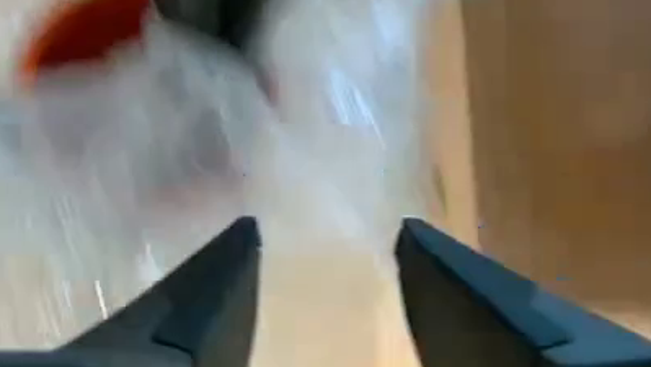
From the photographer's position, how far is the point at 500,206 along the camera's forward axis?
326 millimetres

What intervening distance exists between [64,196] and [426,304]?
0.702 ft

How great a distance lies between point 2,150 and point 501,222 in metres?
0.276

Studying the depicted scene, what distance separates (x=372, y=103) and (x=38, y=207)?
19.0cm

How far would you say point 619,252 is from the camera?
245 mm

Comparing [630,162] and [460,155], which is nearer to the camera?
[630,162]

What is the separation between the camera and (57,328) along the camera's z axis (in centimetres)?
24.2

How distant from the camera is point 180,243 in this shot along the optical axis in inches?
10.48

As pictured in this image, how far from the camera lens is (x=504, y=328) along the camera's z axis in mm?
68

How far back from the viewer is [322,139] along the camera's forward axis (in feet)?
0.990

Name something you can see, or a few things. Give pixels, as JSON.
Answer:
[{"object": "raised wrap", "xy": [328, 75]}]

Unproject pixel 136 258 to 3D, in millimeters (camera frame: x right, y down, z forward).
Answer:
(-94, 37, 258)

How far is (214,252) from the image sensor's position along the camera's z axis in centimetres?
8.5

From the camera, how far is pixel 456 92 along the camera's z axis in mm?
338

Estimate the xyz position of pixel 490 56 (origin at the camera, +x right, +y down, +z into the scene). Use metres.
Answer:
(0.103, -0.080, 0.335)

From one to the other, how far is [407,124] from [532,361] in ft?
0.876

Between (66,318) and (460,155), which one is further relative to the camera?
(460,155)
